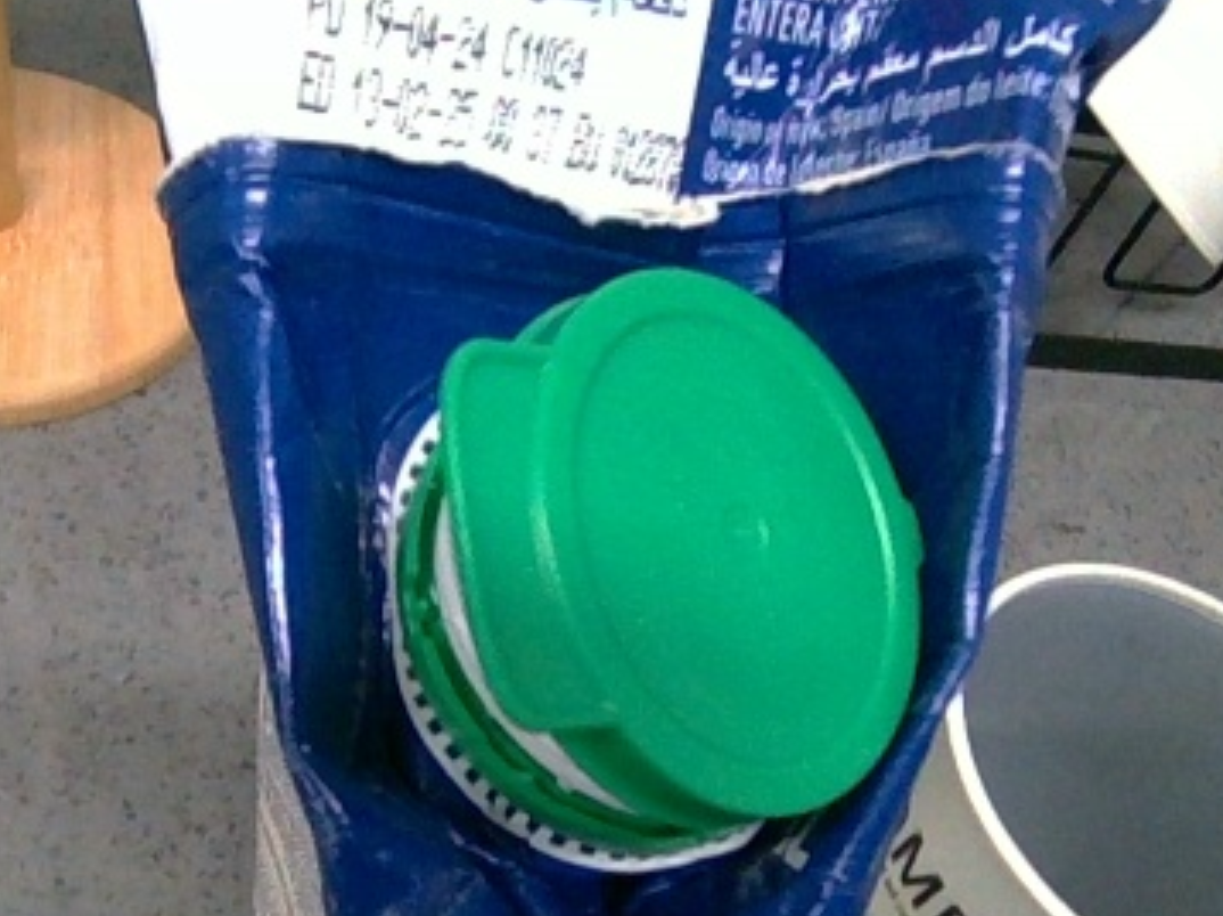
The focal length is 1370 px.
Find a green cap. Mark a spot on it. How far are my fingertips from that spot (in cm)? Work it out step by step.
Where the fingertips would meet: pixel (588, 875), depth ≈ 10.2 cm
Green cap: pixel (671, 586), depth ≈ 7.5 cm
Forward = object depth - fingertip depth = 7.5 - 10.2 = -2.7 cm
Right of the fingertips ≈ 0.2 cm
Down from the fingertips ≈ -2.1 cm
Total distance = sqrt(forward^2 + right^2 + down^2) = sqrt((-2.7)^2 + 0.2^2 + (-2.1)^2) = 3.4 cm
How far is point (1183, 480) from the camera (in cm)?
41.2
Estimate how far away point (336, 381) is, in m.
0.086
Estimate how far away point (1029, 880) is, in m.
0.198
